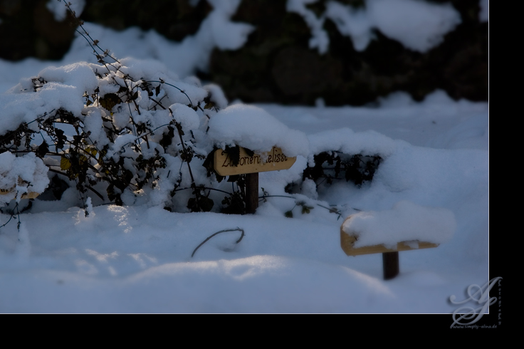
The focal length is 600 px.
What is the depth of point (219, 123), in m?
1.43
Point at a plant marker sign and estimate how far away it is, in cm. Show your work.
Pixel: (395, 232)
Edges: (341, 242), (455, 224)
Size in the image = sqrt((455 - 341)^2 + (242 - 224)^2) = 115 px
Real size ≈ 22.0 cm
Distance = focal length * real size / size in the image = 600 * 22.0 / 115 = 114.8 cm
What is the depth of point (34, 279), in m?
1.18
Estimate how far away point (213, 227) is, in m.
1.45
